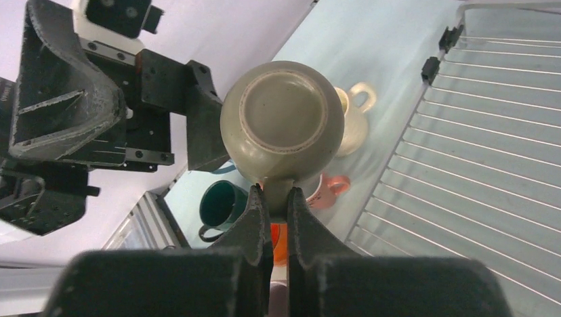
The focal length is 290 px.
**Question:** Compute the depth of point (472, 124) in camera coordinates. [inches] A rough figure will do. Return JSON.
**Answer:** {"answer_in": 17}

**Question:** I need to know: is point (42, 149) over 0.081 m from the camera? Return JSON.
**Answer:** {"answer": true}

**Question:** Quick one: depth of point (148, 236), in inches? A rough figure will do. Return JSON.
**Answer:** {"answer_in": 29}

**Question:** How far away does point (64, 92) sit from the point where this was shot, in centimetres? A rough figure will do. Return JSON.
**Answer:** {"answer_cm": 16}

